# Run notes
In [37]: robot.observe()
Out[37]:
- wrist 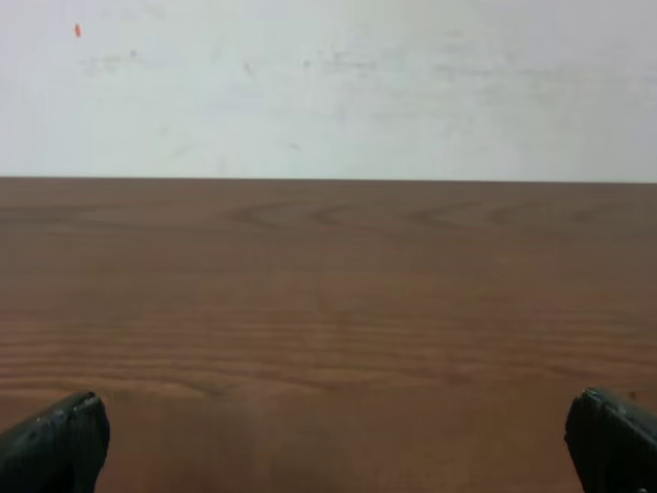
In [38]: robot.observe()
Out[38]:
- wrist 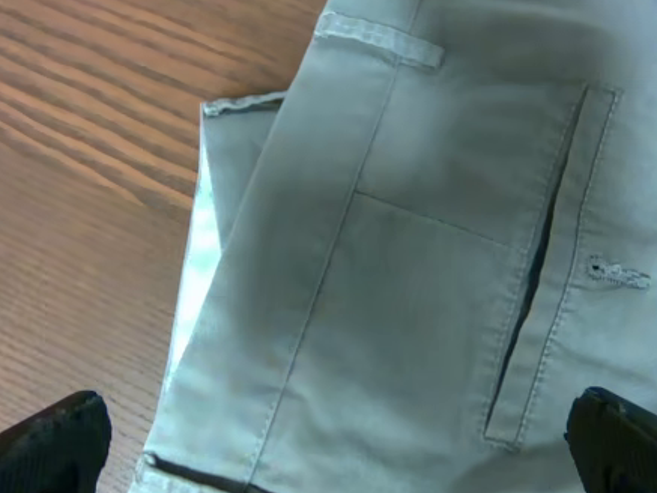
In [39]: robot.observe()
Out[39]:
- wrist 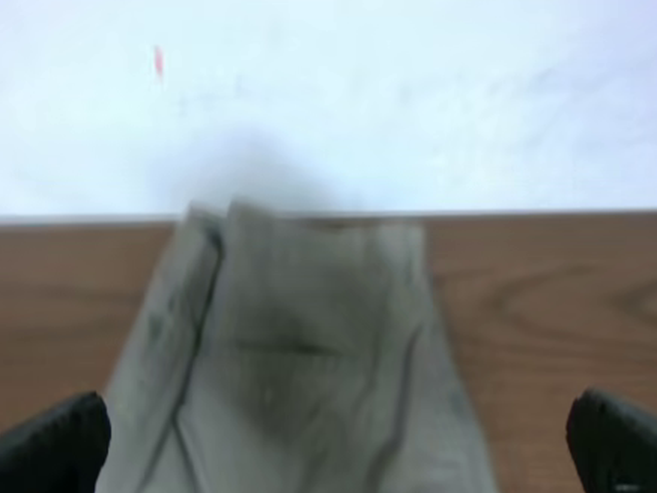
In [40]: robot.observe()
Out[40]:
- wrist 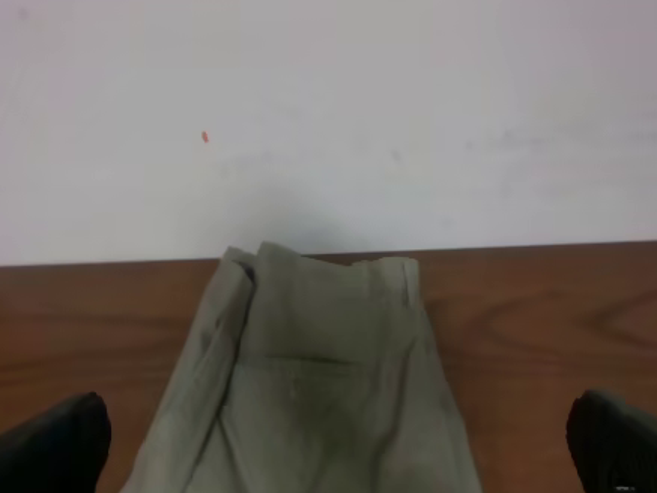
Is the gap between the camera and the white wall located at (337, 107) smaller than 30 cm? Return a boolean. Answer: false
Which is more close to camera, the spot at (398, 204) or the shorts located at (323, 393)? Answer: The shorts located at (323, 393) is nearer the lens.
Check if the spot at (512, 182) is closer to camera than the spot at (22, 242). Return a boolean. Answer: true
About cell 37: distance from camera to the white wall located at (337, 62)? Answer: It's 55.8 cm away.
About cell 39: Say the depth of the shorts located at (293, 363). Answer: It's roughly 33.8 cm from the lens.
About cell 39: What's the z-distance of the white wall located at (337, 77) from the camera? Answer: That's 36.1 cm.
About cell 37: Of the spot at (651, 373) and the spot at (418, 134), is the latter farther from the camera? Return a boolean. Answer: true
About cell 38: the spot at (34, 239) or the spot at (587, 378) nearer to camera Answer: The spot at (587, 378) is closest.
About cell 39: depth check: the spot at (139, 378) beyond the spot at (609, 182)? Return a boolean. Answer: false
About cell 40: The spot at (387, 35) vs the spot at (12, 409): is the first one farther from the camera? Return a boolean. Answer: false
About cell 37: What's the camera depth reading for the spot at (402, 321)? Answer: Maybe 38.5 cm.
